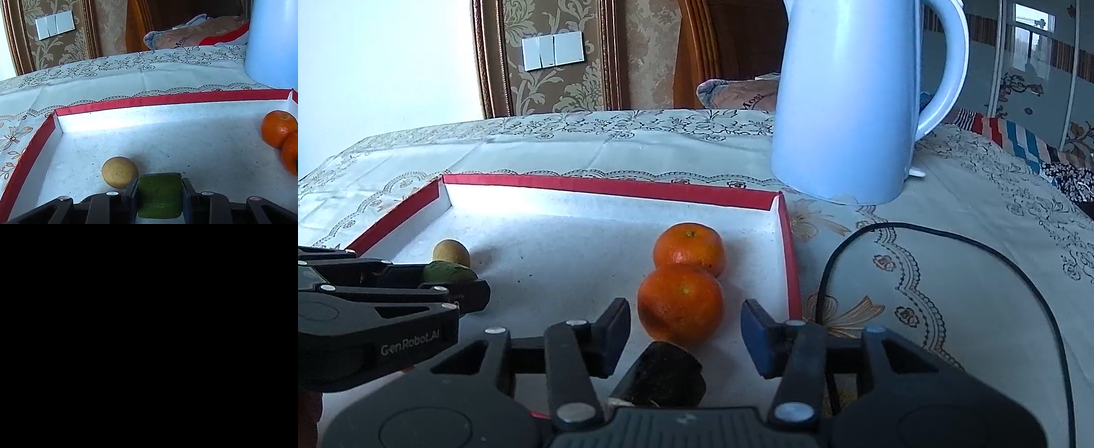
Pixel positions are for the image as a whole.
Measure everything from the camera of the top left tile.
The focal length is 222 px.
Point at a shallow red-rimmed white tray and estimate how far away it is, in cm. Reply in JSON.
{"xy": [168, 99], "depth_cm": 25.9}
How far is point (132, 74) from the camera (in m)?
0.418
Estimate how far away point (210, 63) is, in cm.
45.1
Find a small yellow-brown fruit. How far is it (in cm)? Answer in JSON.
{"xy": [120, 171], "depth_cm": 17.8}
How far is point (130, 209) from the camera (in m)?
0.105
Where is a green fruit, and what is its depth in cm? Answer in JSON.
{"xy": [159, 196], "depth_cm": 13.2}
